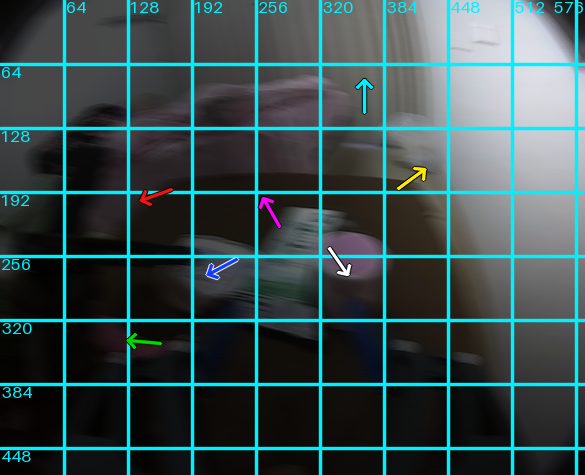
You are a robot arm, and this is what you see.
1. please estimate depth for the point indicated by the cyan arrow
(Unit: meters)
1.550
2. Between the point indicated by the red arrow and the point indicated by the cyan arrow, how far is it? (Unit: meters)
1.971
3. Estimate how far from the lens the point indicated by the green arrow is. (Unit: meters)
0.146
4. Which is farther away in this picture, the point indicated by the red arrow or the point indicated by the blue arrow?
point indicated by the red arrow
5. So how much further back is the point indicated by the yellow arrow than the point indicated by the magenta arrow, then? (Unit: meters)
1.040
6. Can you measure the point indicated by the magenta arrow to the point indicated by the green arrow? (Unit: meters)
0.279
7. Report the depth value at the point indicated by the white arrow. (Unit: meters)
0.139
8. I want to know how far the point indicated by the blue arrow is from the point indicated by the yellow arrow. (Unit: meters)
1.689
